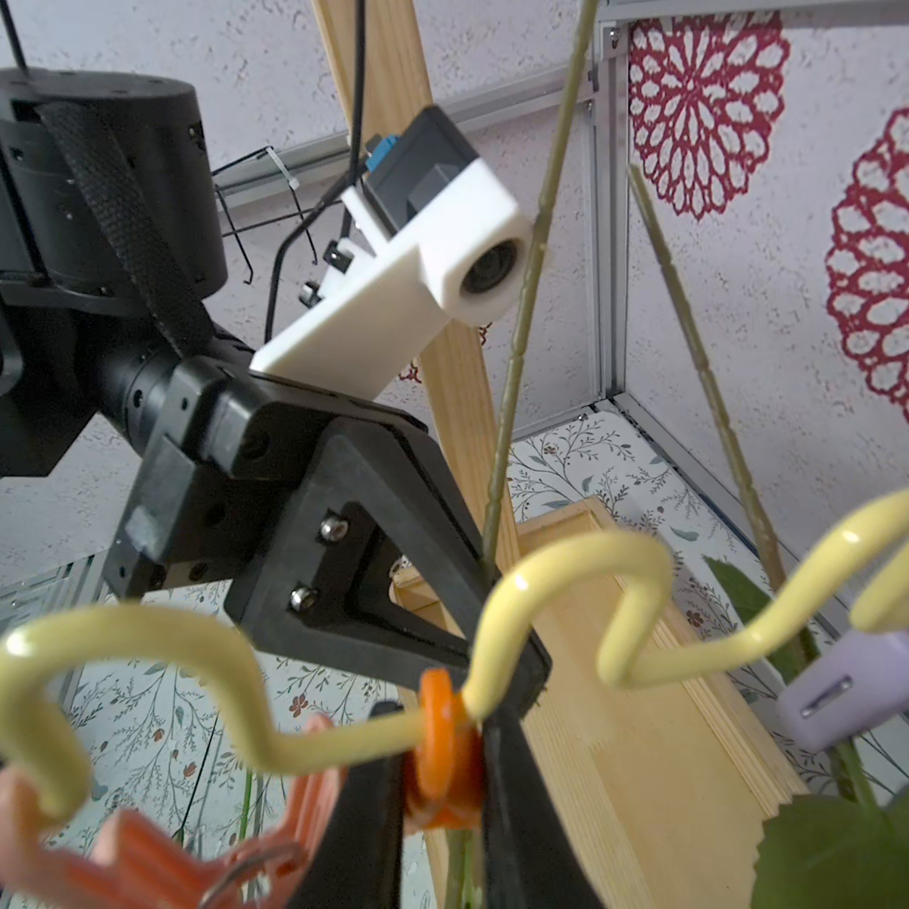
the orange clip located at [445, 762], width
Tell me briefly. 1.1 cm, roughly.
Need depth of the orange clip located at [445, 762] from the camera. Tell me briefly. Estimated at 7.7 cm.
